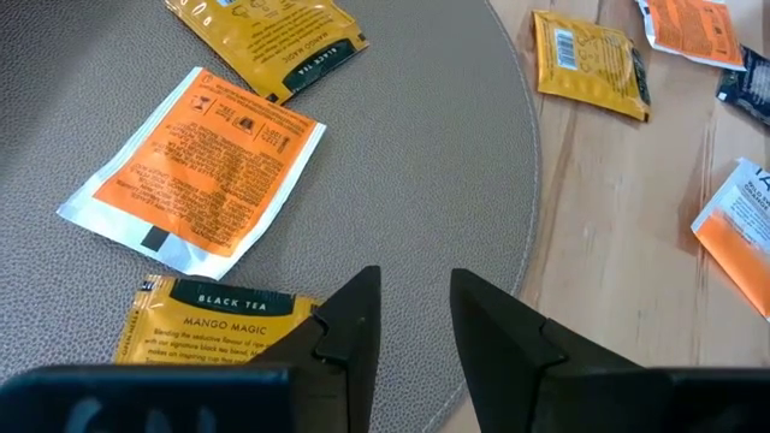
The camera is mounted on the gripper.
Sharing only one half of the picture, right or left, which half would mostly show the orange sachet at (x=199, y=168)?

Left.

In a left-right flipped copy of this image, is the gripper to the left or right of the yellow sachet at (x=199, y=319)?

Left.

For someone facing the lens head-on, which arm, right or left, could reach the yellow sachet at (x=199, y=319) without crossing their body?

Right.

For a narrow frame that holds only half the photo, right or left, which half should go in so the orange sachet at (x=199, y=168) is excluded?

Right.

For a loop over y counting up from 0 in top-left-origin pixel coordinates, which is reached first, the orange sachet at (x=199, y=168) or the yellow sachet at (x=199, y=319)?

The orange sachet.

